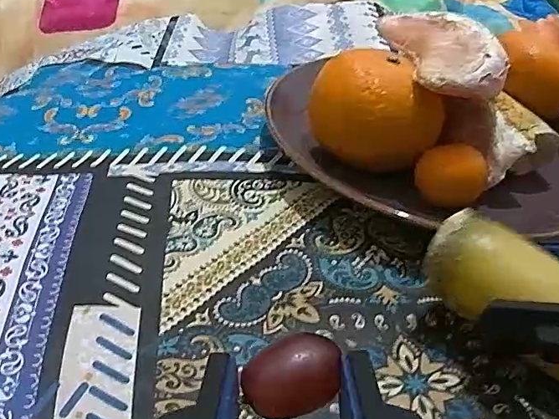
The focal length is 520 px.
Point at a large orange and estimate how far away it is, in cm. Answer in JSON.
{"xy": [371, 115], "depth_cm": 21.8}
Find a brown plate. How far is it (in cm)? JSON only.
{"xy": [547, 202], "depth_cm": 24.8}
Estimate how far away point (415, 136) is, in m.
0.22
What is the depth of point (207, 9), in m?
0.52
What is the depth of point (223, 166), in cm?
25.2
